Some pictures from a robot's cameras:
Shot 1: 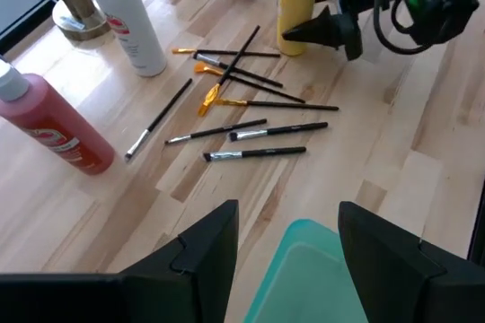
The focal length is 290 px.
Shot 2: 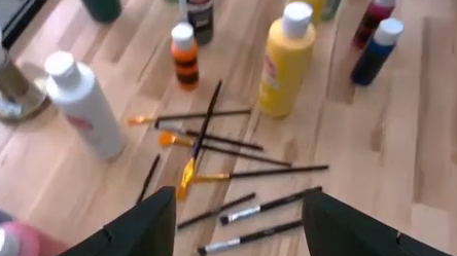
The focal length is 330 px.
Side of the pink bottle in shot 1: left.
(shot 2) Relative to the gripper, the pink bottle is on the left.
